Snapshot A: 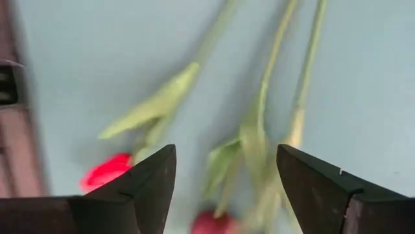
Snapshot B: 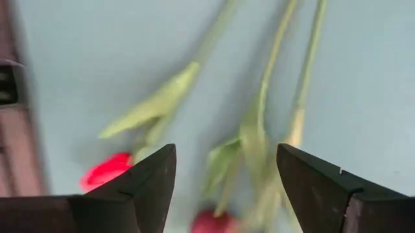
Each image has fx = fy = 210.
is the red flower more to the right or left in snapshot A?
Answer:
left
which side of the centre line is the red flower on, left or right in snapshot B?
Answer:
left
